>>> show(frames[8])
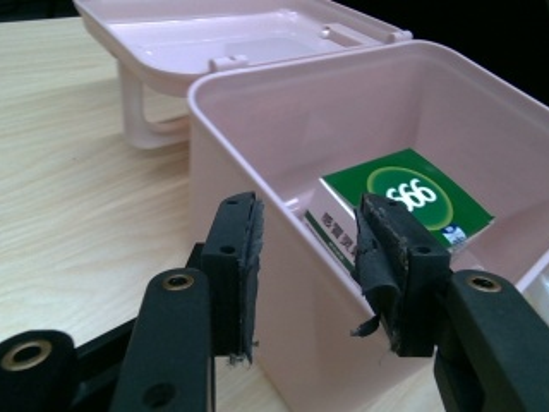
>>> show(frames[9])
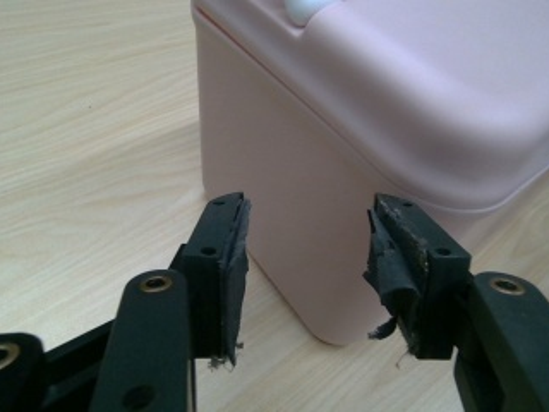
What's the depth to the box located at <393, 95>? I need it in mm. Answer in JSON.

{"estimate_mm": 100}

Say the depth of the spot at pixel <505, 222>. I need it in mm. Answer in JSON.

{"estimate_mm": 277}

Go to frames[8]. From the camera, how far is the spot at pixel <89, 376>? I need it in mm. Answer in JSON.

{"estimate_mm": 64}

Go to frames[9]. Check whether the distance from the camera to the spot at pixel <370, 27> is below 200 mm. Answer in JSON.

{"estimate": true}

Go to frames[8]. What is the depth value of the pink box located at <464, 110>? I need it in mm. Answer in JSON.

{"estimate_mm": 276}

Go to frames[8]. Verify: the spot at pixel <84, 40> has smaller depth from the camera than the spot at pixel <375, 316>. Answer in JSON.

{"estimate": false}

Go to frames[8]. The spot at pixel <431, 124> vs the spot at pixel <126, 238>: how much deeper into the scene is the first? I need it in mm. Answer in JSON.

{"estimate_mm": 40}

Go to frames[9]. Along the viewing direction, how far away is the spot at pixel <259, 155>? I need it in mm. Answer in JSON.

{"estimate_mm": 170}

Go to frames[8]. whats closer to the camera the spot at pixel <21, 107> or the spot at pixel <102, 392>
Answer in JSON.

{"estimate": "spot at pixel <102, 392>"}

